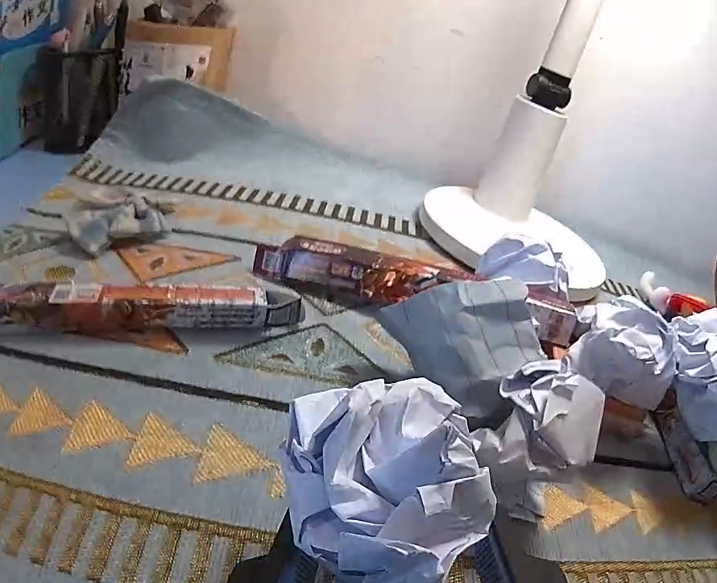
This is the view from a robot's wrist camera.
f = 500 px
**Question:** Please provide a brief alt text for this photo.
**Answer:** Crumpled paper and snack packages lie on a patterned tablecloth beside a white lamp.

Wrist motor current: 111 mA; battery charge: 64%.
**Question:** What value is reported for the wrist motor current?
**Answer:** 111 mA

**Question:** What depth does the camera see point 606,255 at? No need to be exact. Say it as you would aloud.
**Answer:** forty-five centimetres

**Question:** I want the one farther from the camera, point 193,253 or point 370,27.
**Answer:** point 370,27

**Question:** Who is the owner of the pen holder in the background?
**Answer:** The photo cannot show that.

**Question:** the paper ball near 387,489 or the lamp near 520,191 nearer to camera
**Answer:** the paper ball

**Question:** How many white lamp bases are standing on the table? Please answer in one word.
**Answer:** One

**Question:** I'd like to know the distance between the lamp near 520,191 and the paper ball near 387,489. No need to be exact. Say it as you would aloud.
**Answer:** thirty-four centimetres

